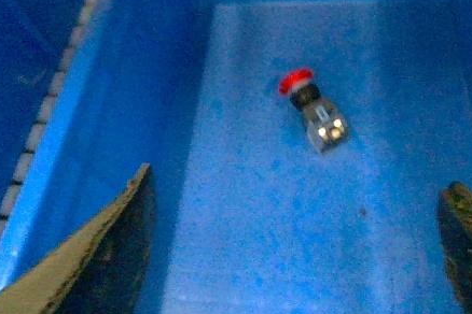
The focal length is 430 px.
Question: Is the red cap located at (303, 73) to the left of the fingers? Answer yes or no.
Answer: No.

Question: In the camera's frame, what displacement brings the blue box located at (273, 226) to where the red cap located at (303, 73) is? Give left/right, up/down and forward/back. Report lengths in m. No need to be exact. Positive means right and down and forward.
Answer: +0.03, -0.14, +0.05

